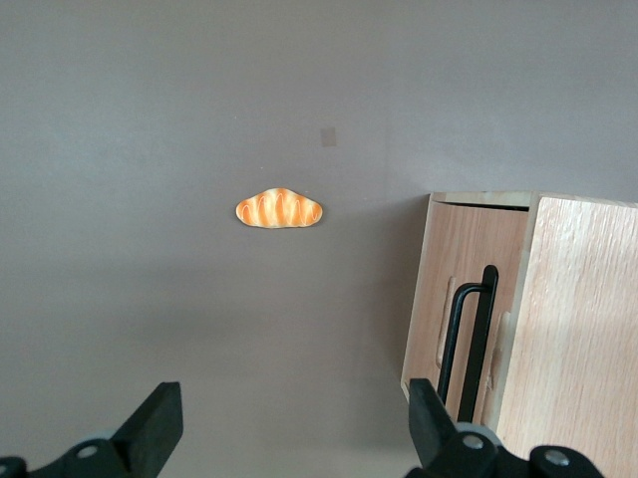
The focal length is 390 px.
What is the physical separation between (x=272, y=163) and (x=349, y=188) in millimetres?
131

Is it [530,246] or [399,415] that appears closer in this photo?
[530,246]

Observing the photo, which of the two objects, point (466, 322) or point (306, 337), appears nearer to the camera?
point (466, 322)

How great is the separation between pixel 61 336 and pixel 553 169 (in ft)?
2.87

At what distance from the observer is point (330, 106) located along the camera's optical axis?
616 mm

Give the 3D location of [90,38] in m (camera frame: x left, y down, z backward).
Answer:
(0.361, -0.322, -0.599)

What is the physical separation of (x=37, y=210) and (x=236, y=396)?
0.46 meters

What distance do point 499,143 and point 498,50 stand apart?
5.72 inches

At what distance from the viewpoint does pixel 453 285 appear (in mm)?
491

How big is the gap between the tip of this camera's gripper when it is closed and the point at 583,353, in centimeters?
28.8

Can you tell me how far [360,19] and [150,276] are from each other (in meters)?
0.54

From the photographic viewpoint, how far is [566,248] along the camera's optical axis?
0.32 metres

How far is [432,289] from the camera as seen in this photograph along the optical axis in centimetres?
57.3

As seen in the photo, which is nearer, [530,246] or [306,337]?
[530,246]

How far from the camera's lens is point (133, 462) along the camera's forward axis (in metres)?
0.11

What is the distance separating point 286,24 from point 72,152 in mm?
399

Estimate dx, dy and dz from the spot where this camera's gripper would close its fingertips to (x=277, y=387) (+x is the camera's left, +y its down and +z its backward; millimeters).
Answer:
(65, 197, -509)

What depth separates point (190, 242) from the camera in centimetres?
64.0

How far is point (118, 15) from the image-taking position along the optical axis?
0.59 metres

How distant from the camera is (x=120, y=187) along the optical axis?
62.8 cm

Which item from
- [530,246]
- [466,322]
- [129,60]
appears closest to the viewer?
[530,246]

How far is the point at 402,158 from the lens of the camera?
630 millimetres

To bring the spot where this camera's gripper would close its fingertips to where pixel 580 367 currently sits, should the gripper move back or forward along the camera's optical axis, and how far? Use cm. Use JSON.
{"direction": "forward", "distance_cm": 16.5}

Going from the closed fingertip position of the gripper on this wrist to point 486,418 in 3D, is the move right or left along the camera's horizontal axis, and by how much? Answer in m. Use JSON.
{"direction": "right", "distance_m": 0.164}

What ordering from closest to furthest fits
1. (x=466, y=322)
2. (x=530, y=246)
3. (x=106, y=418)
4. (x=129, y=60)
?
(x=530, y=246) < (x=466, y=322) < (x=129, y=60) < (x=106, y=418)

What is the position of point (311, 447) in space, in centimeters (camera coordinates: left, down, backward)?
(1.9, 36.3, -68.8)

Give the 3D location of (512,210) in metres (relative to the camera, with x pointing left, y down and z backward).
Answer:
(-0.179, -0.032, -0.362)
